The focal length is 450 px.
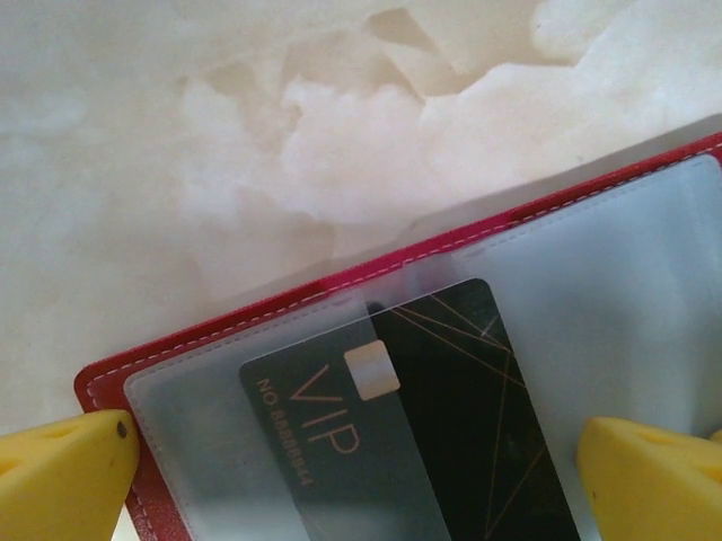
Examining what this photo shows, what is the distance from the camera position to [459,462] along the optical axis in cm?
9.2

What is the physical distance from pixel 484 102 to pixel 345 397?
70mm

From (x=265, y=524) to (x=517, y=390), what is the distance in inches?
2.38

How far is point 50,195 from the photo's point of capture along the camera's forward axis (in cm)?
9.6

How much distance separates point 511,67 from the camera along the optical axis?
3.79 inches

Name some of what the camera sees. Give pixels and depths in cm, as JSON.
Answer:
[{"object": "wallet", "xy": [226, 327], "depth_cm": 9.6}, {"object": "half-sleeved card", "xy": [451, 395], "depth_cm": 9.1}]

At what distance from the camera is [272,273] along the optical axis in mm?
99

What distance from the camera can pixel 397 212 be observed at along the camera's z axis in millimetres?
99

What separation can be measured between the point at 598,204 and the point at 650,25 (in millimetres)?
42

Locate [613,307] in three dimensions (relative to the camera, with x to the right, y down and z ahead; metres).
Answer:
(0.055, 0.007, 0.094)

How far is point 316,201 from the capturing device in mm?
98

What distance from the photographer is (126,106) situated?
94mm

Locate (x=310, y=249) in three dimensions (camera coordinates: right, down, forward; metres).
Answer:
(-0.009, -0.005, 0.099)

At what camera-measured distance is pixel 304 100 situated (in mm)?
96
